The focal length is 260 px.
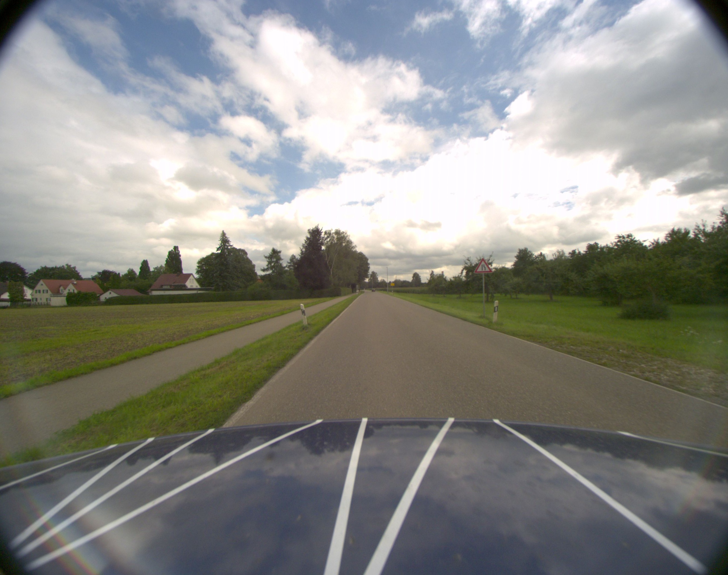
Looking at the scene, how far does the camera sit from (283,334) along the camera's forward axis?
429 inches

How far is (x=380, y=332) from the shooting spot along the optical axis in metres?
9.37

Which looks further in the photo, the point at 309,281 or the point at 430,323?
the point at 309,281

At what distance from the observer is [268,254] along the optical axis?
7522cm

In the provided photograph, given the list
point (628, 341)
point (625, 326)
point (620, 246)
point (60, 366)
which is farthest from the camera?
point (620, 246)

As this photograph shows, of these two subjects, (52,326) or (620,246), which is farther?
(620,246)

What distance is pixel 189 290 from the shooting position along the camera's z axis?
79.8m

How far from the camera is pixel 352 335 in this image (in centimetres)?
909

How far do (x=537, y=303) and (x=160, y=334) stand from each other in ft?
132

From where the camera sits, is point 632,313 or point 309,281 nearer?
point 632,313

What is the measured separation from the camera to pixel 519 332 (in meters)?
9.44

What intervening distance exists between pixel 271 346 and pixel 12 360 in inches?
442

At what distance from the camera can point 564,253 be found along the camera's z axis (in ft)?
202

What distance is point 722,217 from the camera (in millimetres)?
28474

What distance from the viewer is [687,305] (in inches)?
1064

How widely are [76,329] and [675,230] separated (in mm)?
73497

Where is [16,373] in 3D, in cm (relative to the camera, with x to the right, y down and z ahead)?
(-1095, 261, 802)

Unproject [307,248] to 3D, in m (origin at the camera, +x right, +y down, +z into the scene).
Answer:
(-16.43, -12.09, 73.23)

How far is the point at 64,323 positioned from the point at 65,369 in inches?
1035

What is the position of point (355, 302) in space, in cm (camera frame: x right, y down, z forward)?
(-114, 135, 2836)

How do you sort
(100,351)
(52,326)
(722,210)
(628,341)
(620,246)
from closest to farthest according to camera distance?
(628,341) < (100,351) < (52,326) < (722,210) < (620,246)

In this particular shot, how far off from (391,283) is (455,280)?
73.4ft

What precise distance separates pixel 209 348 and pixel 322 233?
219ft
